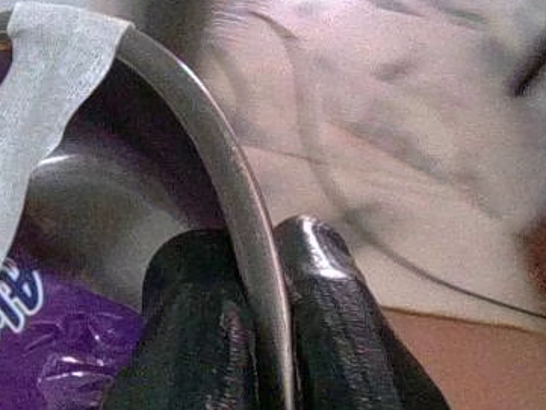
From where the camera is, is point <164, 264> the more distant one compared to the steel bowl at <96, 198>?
no
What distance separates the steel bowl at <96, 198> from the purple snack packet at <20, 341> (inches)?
1.9 inches
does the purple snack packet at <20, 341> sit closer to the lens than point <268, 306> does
no
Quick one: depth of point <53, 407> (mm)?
90 millimetres
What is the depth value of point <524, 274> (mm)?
1087 millimetres
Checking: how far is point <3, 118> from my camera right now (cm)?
11.2 centimetres
